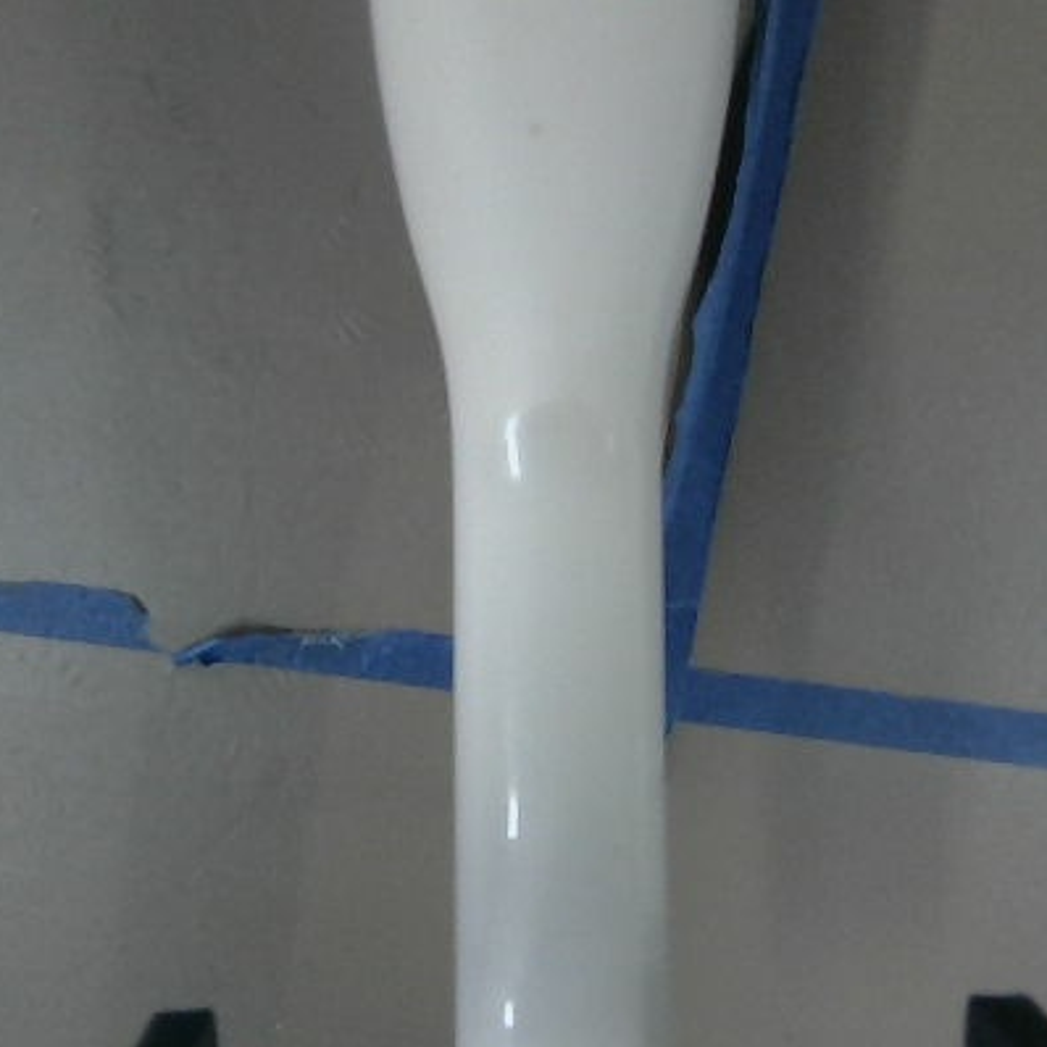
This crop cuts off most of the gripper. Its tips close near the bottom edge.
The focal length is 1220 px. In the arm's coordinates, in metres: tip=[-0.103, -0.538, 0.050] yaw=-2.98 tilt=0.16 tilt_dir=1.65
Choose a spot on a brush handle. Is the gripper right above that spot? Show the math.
Brush handle: pixel (553, 85)
Going straight down, the gripper lands at: (583, 1030)
Offset right in the picture ~ -0.003 m
Offset up in the picture ~ 0.115 m
Picture right, in the arm's axes = (cos(yaw), sin(yaw)) = (cos(-2.98), sin(-2.98)) = (-0.987, -0.161)
Picture up, in the arm's axes = (-sin(yaw), cos(yaw)) = (0.161, -0.987)
Move = offset right * picture right + offset up * picture up = -0.003 * (-0.987, -0.161) + 0.115 * (0.161, -0.987) = (0.021, -0.113) m
New position = tip + move = (-0.103, -0.538) + (0.021, -0.113) = (-0.082, -0.651) m
Length of the move = sqrt(0.021**2 + (-0.113)**2) = 0.115 m
Lined up (within 0.02 m)? 0.115 >= 0.02, so no
